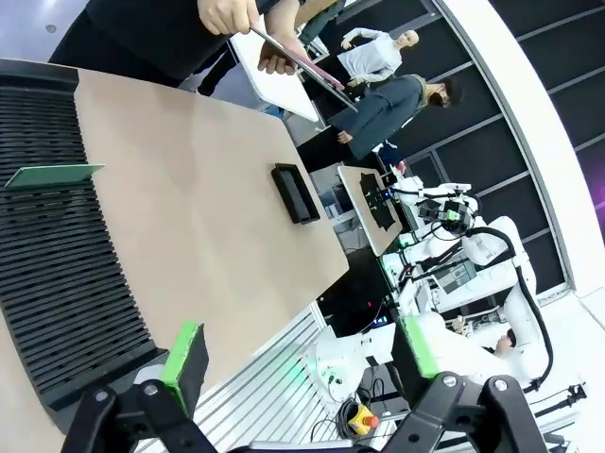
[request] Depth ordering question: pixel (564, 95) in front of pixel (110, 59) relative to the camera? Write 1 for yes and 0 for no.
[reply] 0
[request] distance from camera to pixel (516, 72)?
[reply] Around 355 centimetres.
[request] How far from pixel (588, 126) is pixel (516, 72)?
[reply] Around 126 centimetres.
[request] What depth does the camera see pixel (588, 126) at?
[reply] Around 328 centimetres.
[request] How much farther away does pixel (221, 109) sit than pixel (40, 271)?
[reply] Around 54 centimetres.
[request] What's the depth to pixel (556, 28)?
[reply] Around 309 centimetres.
